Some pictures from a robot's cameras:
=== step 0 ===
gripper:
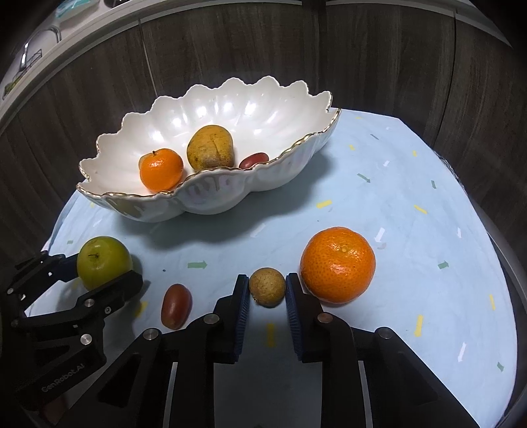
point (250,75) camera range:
400 mm.
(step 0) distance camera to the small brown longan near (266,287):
105 mm.
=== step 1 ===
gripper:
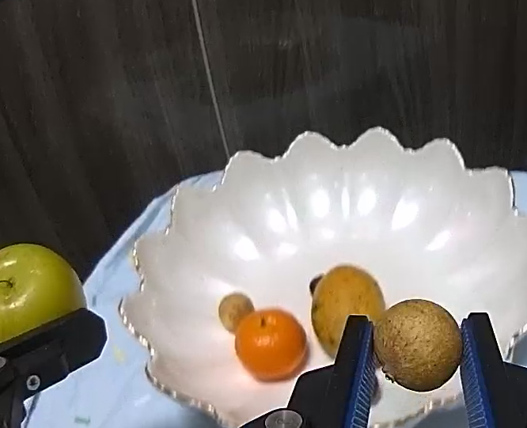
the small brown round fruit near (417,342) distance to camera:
104 mm.
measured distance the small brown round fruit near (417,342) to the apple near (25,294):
126 mm.
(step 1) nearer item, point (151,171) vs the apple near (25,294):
The apple near (25,294).
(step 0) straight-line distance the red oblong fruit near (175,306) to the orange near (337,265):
96 mm.
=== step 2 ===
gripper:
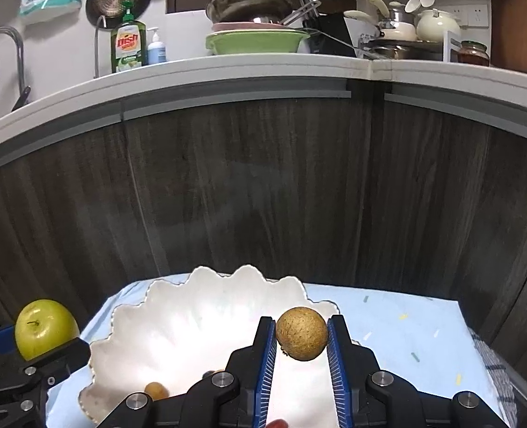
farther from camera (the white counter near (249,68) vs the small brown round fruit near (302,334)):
The white counter.
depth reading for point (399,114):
436 mm.
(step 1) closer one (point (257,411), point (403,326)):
Point (403,326).
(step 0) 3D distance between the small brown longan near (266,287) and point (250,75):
505 mm.
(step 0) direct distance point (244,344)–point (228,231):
85 mm.
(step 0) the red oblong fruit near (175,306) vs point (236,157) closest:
The red oblong fruit near (175,306).
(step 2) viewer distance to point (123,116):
386 mm.
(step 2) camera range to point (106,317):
372 mm.
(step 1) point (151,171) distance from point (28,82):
190 mm.
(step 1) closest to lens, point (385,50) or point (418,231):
Point (418,231).
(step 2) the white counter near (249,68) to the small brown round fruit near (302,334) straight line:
403 mm.
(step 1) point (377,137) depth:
406 mm.
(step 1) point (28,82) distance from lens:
507 mm.
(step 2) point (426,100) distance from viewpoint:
371 mm.
